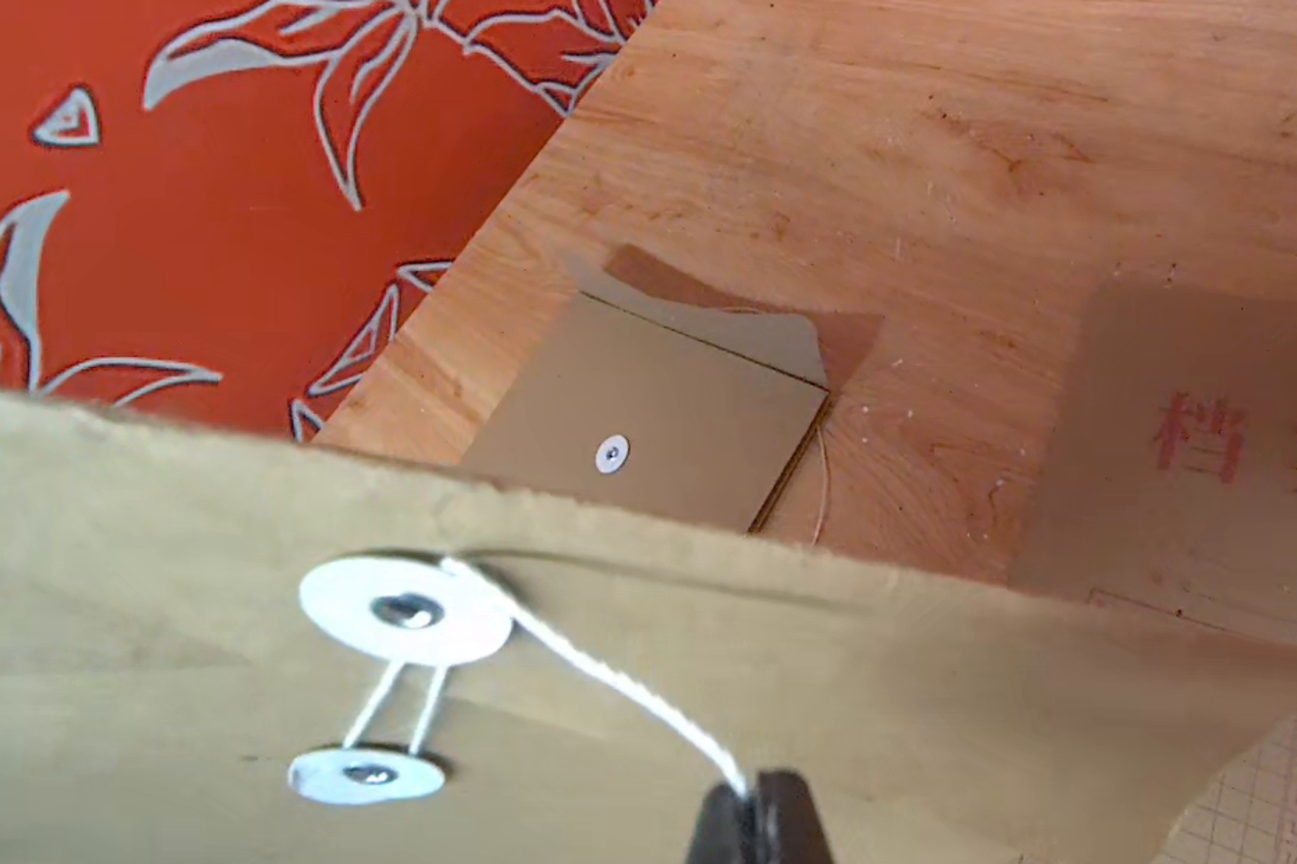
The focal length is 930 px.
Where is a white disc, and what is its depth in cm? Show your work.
Pixel: (390, 607)
Opposite edges: (298, 594), (513, 626)
Apparent size = √((513 − 298)² + (626 − 594)²) = 217 px
Actual size ≈ 2.4 cm
Depth = focal length × actual size / apparent size = 930 × 2.4 / 217 = 10.3 cm
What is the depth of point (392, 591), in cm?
10.6
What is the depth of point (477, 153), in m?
0.84
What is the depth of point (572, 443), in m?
0.61
